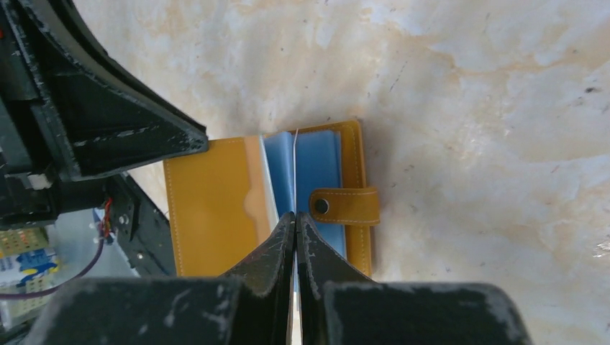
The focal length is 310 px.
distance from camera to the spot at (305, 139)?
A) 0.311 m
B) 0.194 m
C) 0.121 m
B
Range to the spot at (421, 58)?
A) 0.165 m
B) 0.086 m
A
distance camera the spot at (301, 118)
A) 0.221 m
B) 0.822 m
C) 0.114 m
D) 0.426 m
A
